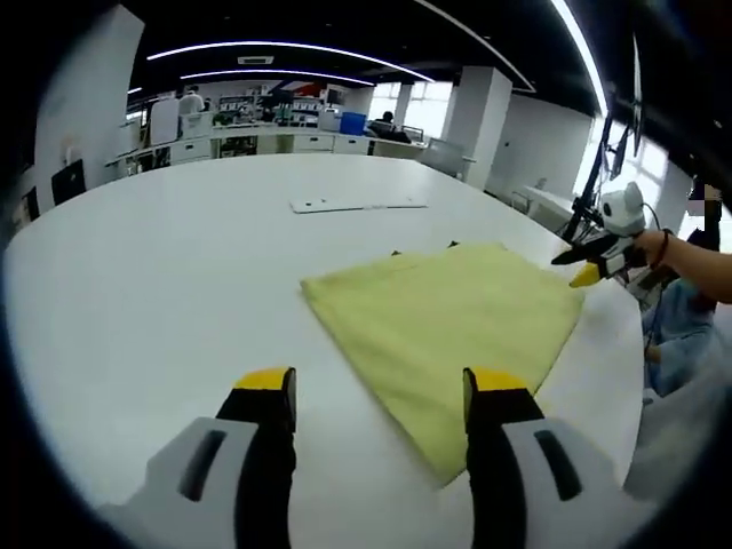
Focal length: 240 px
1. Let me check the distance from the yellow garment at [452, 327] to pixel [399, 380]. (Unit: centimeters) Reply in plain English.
The segment joining the yellow garment at [452, 327] and pixel [399, 380] has a length of 8.0 centimeters.
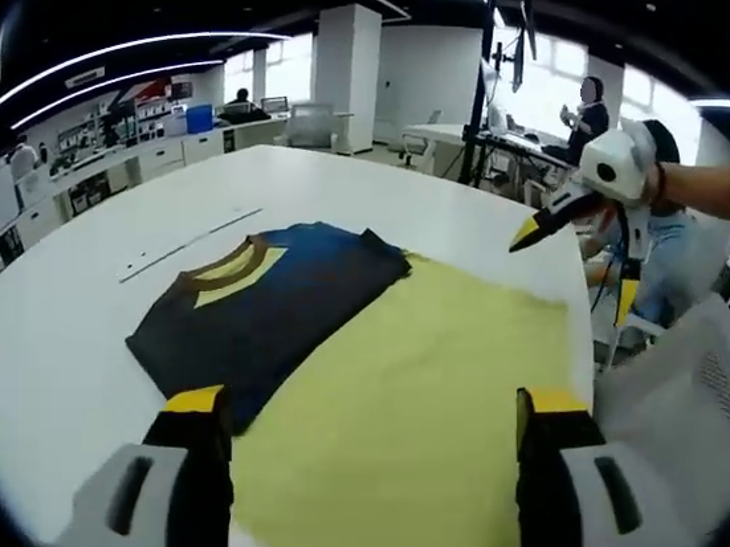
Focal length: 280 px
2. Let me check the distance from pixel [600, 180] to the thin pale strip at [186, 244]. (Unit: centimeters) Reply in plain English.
The segment joining pixel [600, 180] and the thin pale strip at [186, 244] has a length of 55.1 centimeters.
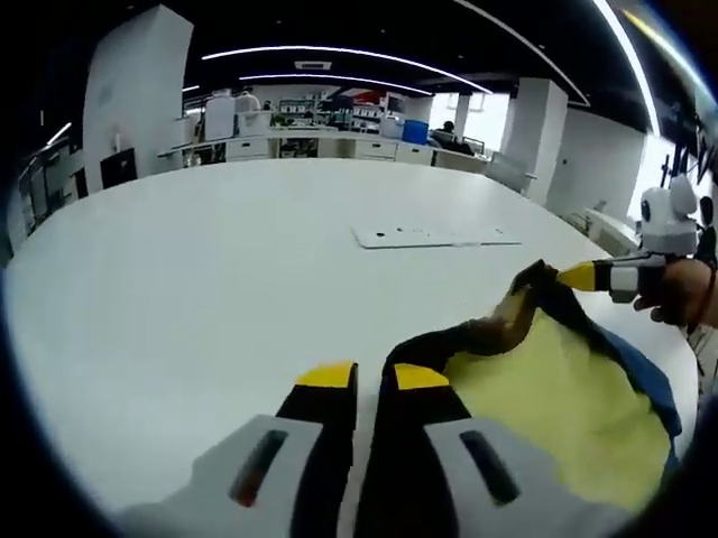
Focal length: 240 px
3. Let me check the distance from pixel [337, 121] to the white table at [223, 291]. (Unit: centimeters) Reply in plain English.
The segment joining pixel [337, 121] and the white table at [223, 291] has a length of 575.2 centimeters.
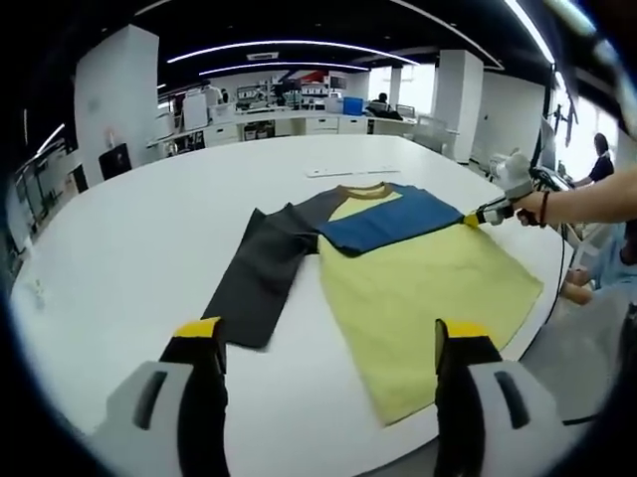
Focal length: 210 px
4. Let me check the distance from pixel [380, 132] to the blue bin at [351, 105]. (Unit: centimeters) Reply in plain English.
The segment joining pixel [380, 132] and the blue bin at [351, 105] has a length of 131.2 centimeters.
